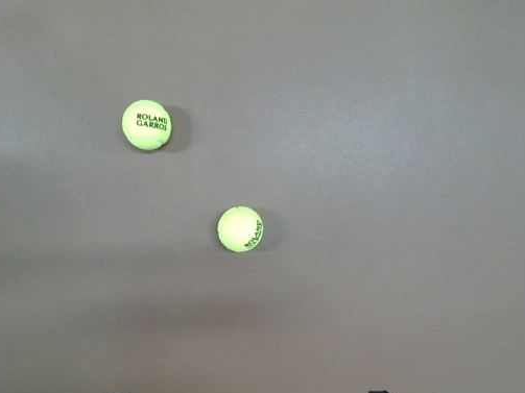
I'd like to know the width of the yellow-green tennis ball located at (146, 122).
I'd say 2.6 inches.
